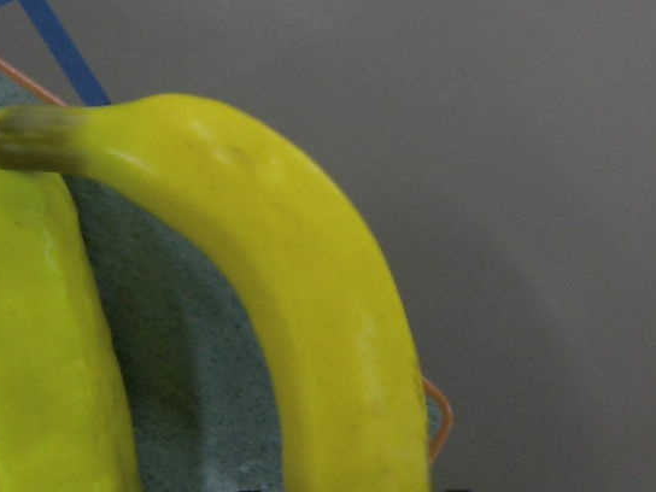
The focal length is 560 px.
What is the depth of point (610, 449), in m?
0.26
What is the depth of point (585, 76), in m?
0.29
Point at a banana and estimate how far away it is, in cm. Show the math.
Position in the image: (302, 259)
Opposite edges: (104, 107), (428, 475)
Size in the image = √((428 − 104)² + (475 − 107)²) = 490 px
Actual size ≈ 11.2 cm
Distance from the camera = focal length × actual size / size in the image = 560 × 11.2 / 490 = 12.8 cm
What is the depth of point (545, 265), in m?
0.27
